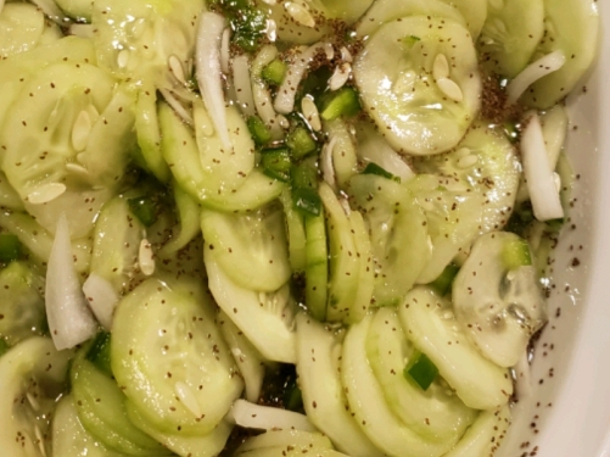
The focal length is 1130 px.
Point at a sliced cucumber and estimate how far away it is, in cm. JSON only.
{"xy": [23, 421], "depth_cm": 29.1}
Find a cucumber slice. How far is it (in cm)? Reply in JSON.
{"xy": [559, 10], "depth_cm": 32.8}
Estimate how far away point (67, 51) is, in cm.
29.3
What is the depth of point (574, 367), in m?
0.316
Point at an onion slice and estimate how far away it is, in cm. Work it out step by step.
Position in the image: (212, 71)
Edge pixels: (206, 11), (224, 149)
Size in pixels = √((224 - 206)² + (149 - 11)²) = 139 px
Actual size ≈ 3.8 cm
Distance from the camera = focal length × actual size / size in pixels = 1130 × 3.8 / 139 = 30.9 cm
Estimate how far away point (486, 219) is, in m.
0.328
